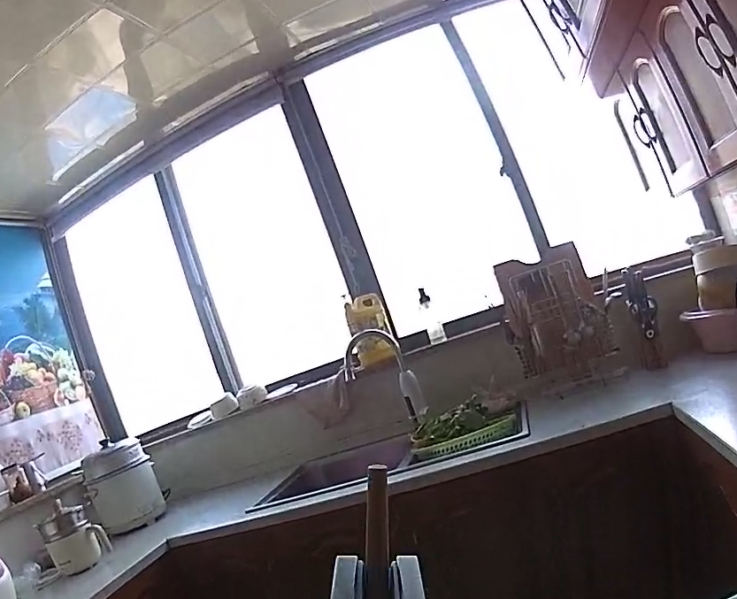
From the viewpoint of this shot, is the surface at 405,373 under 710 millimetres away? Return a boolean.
false
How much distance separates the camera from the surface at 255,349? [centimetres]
219.5
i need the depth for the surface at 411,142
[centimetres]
203.0
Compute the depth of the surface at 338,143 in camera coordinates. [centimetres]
210.7
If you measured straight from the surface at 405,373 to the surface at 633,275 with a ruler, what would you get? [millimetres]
758
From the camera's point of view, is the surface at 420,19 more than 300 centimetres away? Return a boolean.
false
